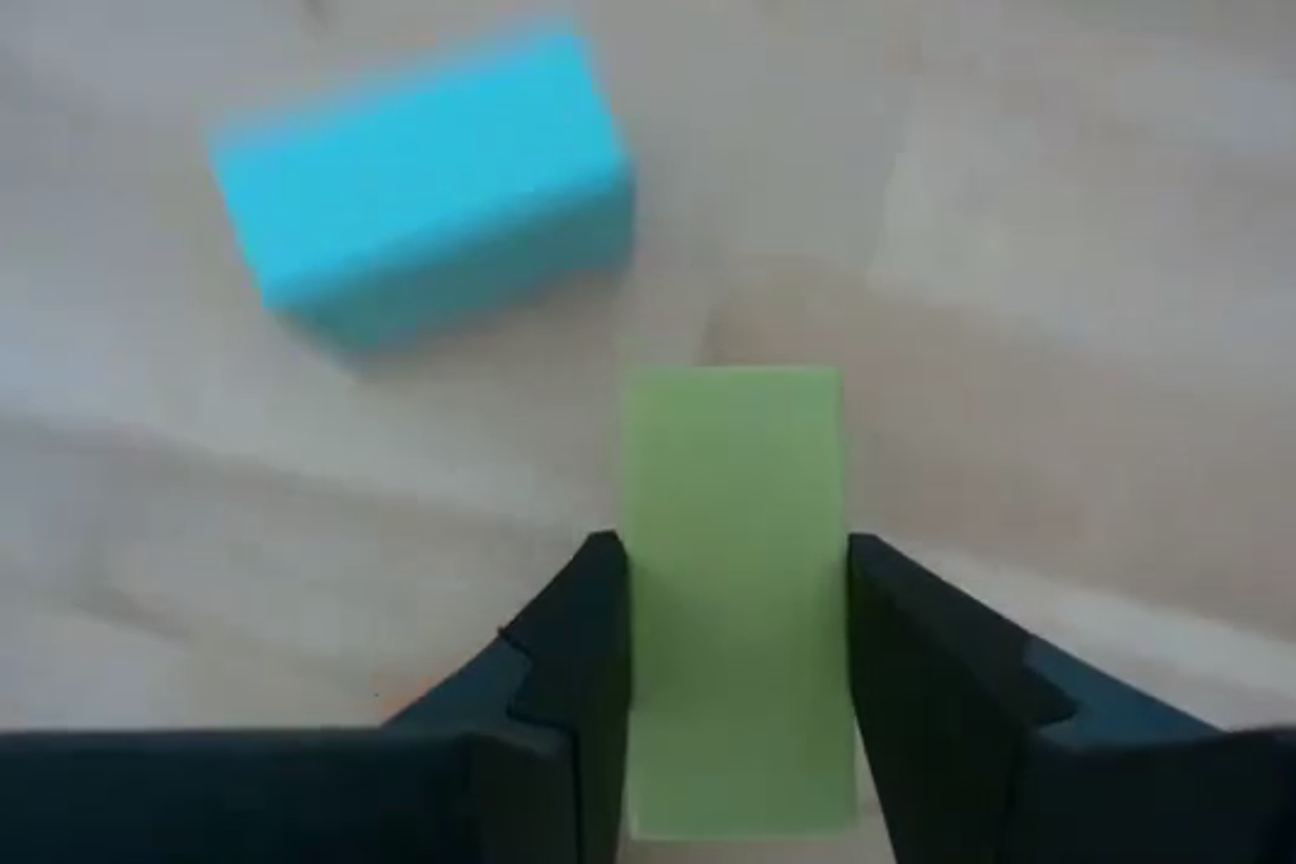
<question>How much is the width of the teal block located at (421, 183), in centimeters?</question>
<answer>3.9 cm</answer>
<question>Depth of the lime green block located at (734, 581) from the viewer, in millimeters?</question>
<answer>103 mm</answer>
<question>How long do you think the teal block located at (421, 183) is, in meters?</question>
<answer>0.060 m</answer>
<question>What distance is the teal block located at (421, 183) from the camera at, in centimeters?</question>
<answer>12.1 cm</answer>
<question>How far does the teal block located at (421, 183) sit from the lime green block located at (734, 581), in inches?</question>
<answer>3.0 in</answer>
